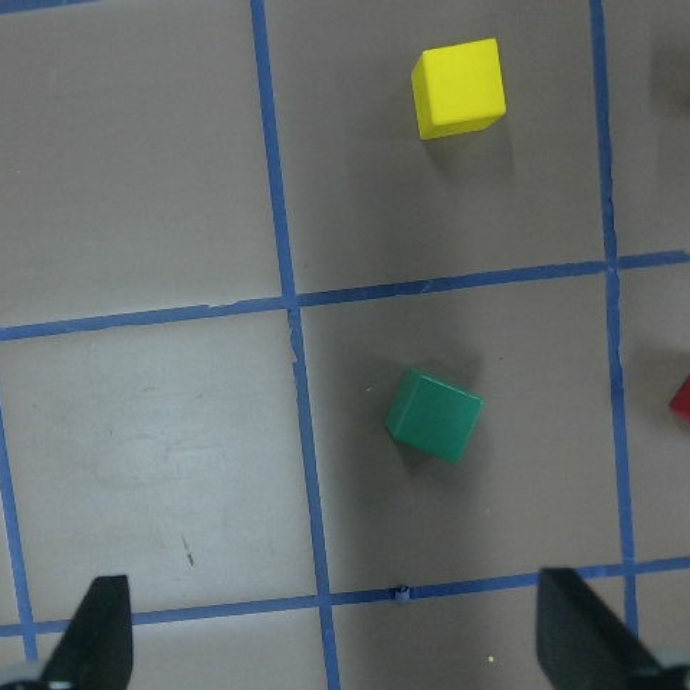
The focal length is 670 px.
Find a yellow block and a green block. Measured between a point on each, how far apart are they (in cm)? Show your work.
Yellow block: at (456, 79), depth ≈ 44.6 cm
Green block: at (434, 416), depth ≈ 47.0 cm
Difference across the image ≈ 22.8 cm
Depth difference = 47.0 − 44.6 = 2.4 cm
Distance = √(difference across the image² + depth difference²) = √(22.8² + 2.4²) = 22.9 cm
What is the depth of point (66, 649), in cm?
11.5
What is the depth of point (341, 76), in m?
0.496
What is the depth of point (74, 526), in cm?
53.7
